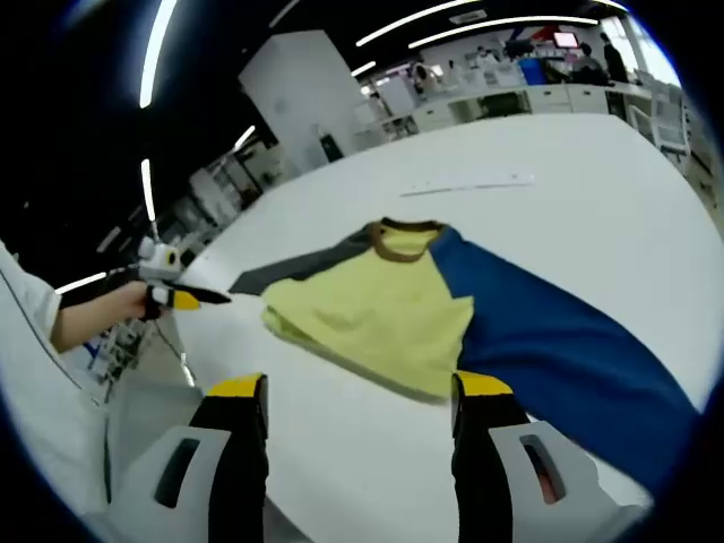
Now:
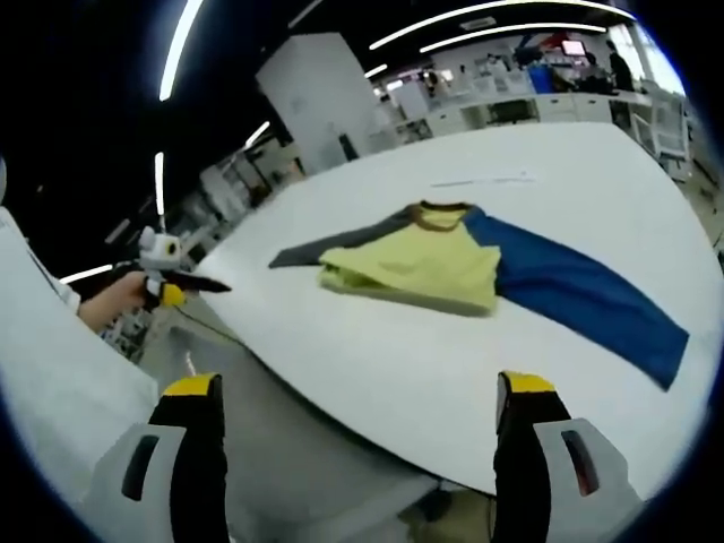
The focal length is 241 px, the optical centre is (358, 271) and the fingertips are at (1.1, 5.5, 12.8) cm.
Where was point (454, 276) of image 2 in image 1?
[407, 341]
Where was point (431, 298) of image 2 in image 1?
[372, 370]
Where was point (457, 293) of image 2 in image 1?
[407, 371]
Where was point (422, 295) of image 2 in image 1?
[364, 365]
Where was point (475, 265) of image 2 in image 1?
[437, 325]
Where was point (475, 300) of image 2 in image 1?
[428, 385]
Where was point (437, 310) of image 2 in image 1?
[384, 387]
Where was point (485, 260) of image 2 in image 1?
[451, 321]
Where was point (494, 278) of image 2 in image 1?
[459, 352]
